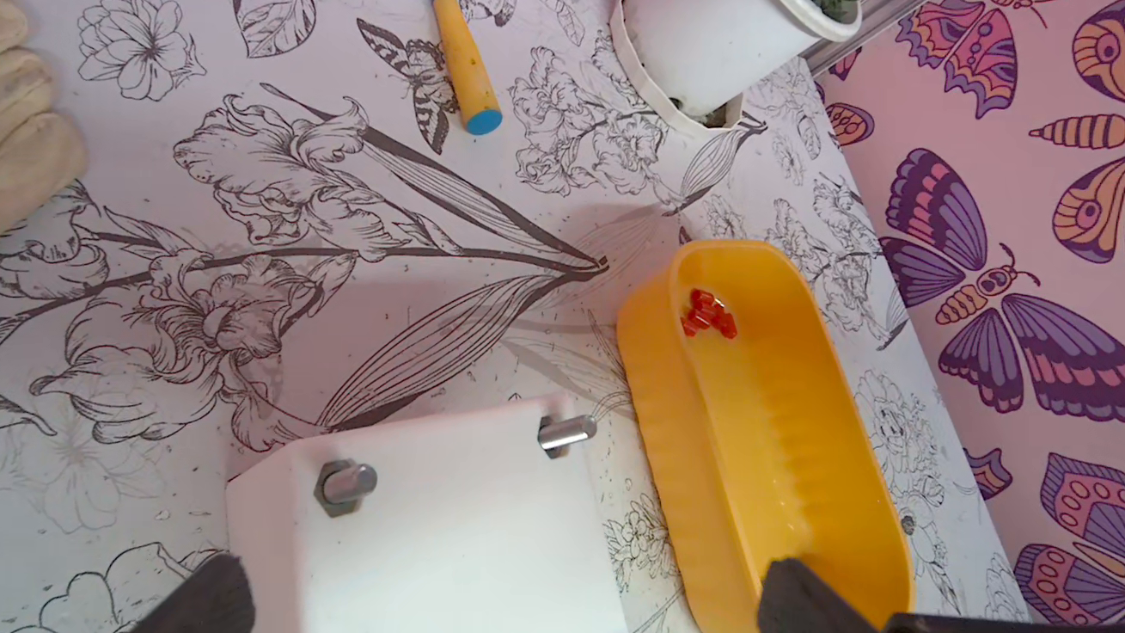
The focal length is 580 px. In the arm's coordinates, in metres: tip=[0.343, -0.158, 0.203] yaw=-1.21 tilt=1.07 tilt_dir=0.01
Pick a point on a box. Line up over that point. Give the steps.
Box: pixel (426, 607)
Where the gripper would land: (346, 595)
Error right in the picture ≈ 0.025 m
Error up in the picture ≈ -0.003 m
Picture right, in the arm's axes = (cos(yaw), sin(yaw)) = (cos(-1.21), sin(-1.21)) = (0.353, -0.936)
Picture up, in the arm's axes = (-sin(yaw), cos(yaw)) = (0.936, 0.353)
Move = error right × picture right + error up × picture up = 0.025 × (0.353, -0.936) + (-0.003) × (0.936, 0.353) = (0.006, -0.024) m
Goal = tip + move = (0.343, -0.158) + (0.006, -0.024) = (0.349, -0.182) m
Length of the move = √(0.006² + (-0.024)²) = 0.025 m
Lined up before moving (within 0.02 m)? 0.025 ≥ 0.02, so no
